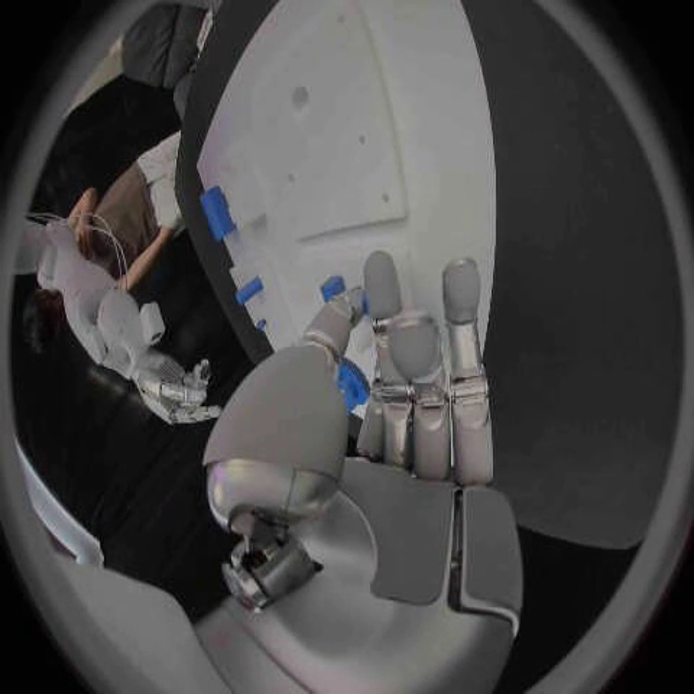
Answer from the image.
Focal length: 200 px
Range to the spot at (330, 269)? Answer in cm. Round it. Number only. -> 16
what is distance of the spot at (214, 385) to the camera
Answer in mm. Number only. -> 1018
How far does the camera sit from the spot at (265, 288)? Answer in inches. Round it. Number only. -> 10
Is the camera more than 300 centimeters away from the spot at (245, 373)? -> No.
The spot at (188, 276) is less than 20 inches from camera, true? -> No.
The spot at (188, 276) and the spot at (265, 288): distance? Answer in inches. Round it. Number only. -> 34
